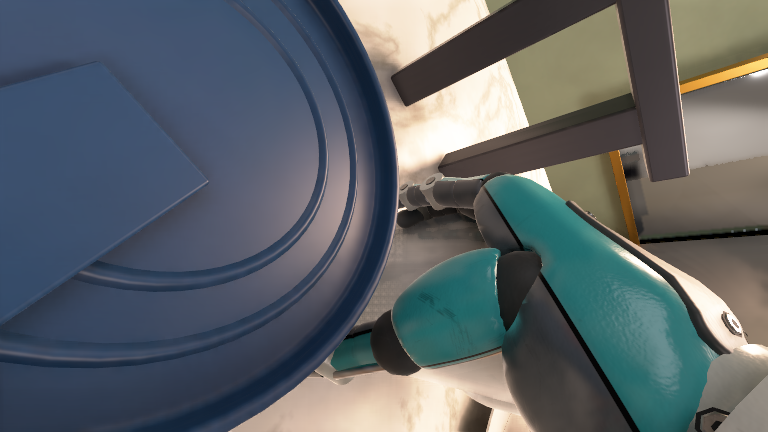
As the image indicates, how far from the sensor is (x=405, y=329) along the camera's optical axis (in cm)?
6.2

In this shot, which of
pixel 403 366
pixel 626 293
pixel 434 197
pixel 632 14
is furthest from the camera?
pixel 632 14

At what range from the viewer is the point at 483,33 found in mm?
176

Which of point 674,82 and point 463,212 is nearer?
point 463,212

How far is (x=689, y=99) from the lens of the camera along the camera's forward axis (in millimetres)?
1086

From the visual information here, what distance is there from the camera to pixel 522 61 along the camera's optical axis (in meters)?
1.327

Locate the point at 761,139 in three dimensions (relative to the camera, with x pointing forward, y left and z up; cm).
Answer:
(106.9, -135.5, 27.5)

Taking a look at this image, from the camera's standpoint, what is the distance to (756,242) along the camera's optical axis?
1228 millimetres

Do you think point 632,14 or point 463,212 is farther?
point 632,14

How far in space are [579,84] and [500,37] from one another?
4.716 feet

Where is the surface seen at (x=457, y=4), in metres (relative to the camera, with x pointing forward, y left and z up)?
(0.350, -0.086, 0.249)

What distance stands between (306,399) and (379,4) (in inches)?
10.24

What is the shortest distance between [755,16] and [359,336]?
65.23 inches

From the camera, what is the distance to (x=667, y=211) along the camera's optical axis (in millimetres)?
1356

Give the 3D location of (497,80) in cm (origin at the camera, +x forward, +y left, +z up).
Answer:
(42.3, -16.1, 19.2)

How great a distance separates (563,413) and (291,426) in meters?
0.121

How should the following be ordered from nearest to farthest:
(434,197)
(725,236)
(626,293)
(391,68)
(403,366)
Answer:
(626,293), (403,366), (434,197), (391,68), (725,236)

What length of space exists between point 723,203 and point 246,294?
187.4cm

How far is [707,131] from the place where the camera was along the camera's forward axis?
3.675ft

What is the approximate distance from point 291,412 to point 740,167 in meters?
1.759

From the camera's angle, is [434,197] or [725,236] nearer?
[434,197]

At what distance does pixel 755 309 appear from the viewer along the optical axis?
3.487 feet

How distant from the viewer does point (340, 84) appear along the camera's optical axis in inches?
2.13
